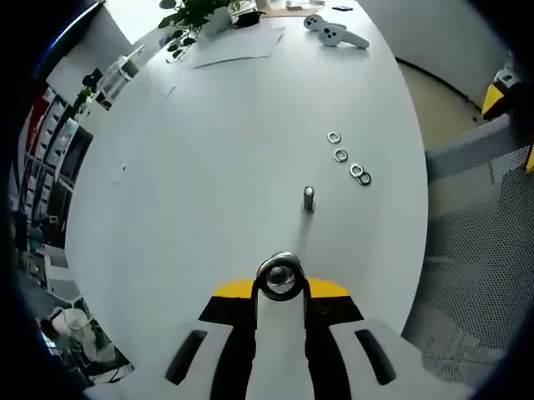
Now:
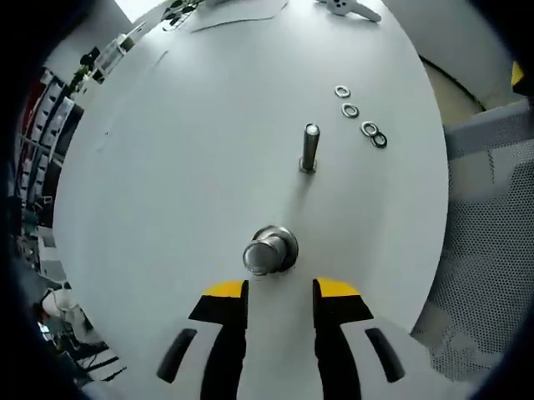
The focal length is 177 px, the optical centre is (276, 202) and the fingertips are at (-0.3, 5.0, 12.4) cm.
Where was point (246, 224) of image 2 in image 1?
[255, 247]
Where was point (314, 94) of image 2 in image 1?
[310, 142]
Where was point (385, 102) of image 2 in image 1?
[371, 141]
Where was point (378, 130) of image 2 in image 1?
[363, 171]
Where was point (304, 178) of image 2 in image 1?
[305, 218]
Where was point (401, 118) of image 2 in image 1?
[385, 155]
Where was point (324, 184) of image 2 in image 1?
[321, 219]
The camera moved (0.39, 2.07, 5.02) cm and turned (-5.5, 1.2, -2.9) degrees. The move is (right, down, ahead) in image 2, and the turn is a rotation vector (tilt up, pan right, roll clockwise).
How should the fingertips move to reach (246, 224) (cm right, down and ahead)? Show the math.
In image 1: (255, 247)
Lens distortion: too large to triangulate
Depth by eye: about 15.6 cm
Right of the camera = (x - centre x) * depth / focal length = (246 - 276) * 15.6 / 177 = -2.6 cm
Down from the camera = (y - centre y) * depth / focal length = (224 - 202) * 15.6 / 177 = 1.9 cm
From the fingertips = (right, down, depth) - fingertips = (-2.6, 1.9, 15.6) - (-0.3, 5.0, 12.4) = (-2.3, -3.1, 3.2) cm
Between the fingers? no
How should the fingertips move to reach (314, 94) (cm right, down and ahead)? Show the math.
In image 1: (310, 142)
Lens distortion: too large to triangulate
Depth by eye: about 17.1 cm
Right of the camera: about 4.3 cm
Down from the camera: about -12.3 cm
From the fingertips = (right, down, depth) - fingertips = (4.3, -12.3, 17.1) - (-0.3, 5.0, 12.4) = (4.6, -17.3, 4.7) cm
Between the fingers? no
